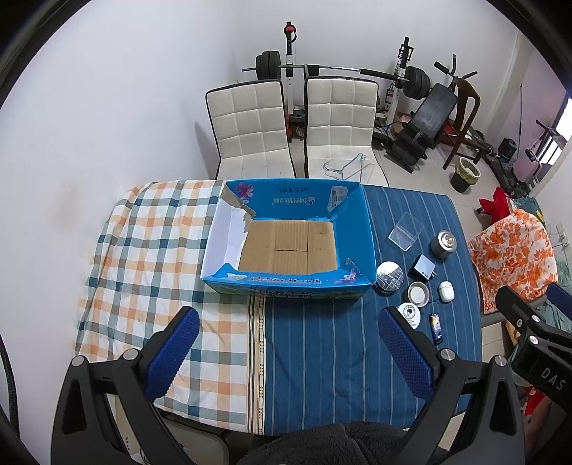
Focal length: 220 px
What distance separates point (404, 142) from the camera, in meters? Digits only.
1.554

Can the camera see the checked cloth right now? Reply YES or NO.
YES.

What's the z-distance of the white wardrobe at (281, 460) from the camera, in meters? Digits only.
Not visible.

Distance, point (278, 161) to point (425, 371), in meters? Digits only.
1.230

